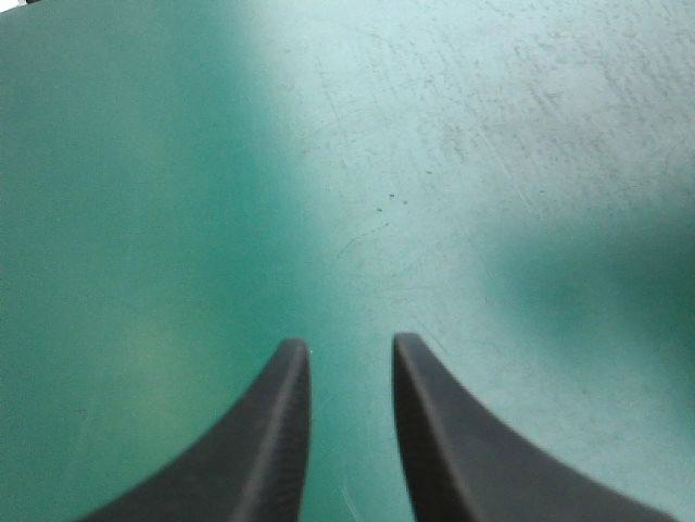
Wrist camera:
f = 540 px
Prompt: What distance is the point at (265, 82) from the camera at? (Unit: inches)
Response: 17.3in

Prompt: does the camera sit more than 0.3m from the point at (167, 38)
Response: Yep

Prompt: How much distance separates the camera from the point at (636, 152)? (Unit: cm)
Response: 32.8cm

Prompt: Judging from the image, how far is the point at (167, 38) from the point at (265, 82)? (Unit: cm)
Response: 13.6cm

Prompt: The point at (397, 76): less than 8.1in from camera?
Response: Nope

